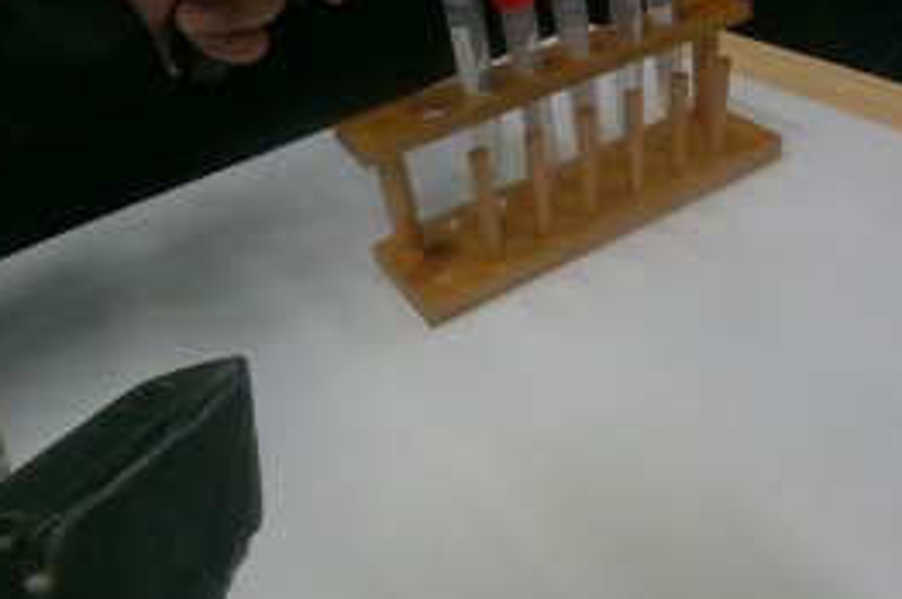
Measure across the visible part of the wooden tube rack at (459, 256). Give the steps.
Actual size ≈ 19.7 cm
Edges: (395, 220), (725, 100)
Apparent size = √((725 − 395)² + (220 − 100)²) = 351 px
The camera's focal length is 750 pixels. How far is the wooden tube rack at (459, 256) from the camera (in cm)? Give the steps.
Depth = focal length × actual size ÷ apparent size = 750 × 19.7 ÷ 351 = 42.1 cm
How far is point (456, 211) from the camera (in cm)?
41.5
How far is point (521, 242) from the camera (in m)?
0.388
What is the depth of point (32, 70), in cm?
31.5
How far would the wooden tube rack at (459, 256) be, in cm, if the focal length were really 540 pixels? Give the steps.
Depth = focal length × actual size ÷ apparent size = 540 × 19.7 ÷ 351 = 30.3 cm
